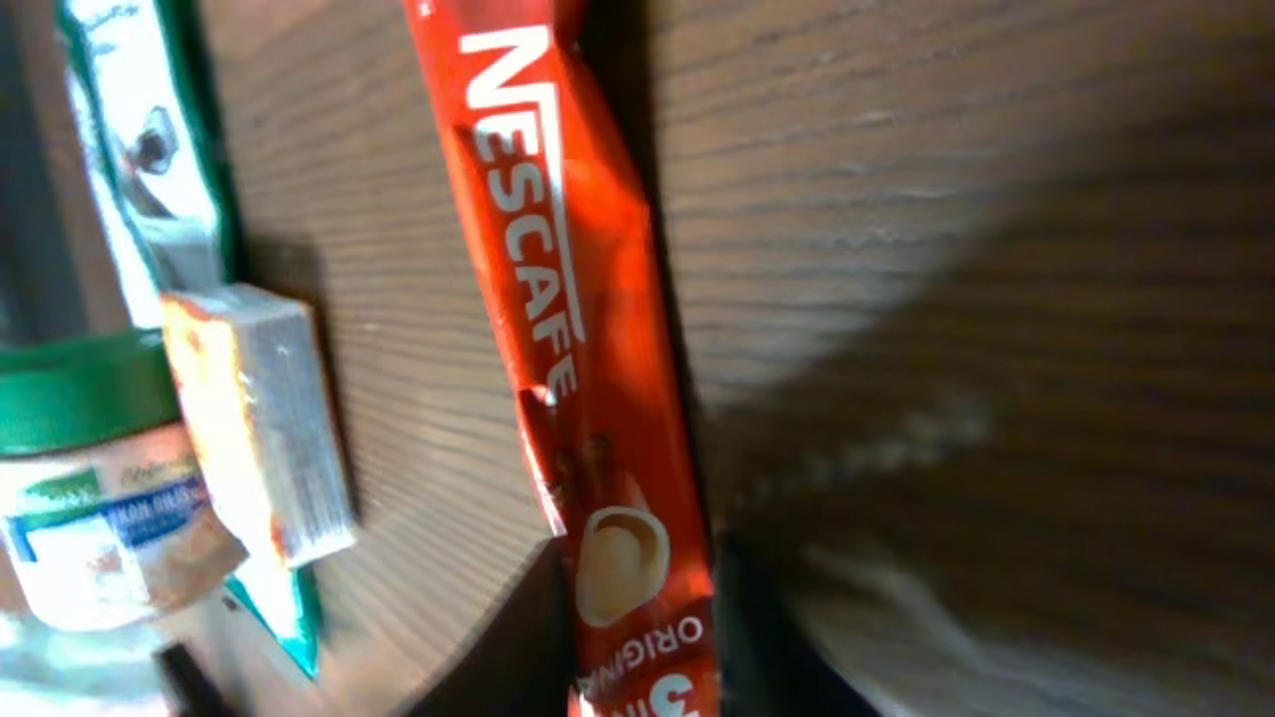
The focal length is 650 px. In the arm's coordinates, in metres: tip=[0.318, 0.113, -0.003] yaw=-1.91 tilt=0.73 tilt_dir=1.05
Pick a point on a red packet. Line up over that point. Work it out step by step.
Red packet: at (550, 202)
Going straight down, the gripper lands at: (630, 592)
Gap right in the image ≈ -0.015 m
Gap up in the image ≈ 0.055 m
Image right, in the arm's axes = (cos(yaw), sin(yaw)) = (cos(-1.91), sin(-1.91)) = (-0.333, -0.943)
Image up, in the arm's axes = (-sin(yaw), cos(yaw)) = (0.943, -0.333)
Move = gap right × image right + gap up × image up = -0.015 × (-0.333, -0.943) + 0.055 × (0.943, -0.333) = (0.057, -0.004) m
Target = tip + move = (0.318, 0.113) + (0.057, -0.004) = (0.375, 0.109) m
Length of the move = √(0.057² + (-0.004)²) = 0.057 m
Lined up to begin with (within 0.02 m)? 0.057 ≥ 0.02, so no
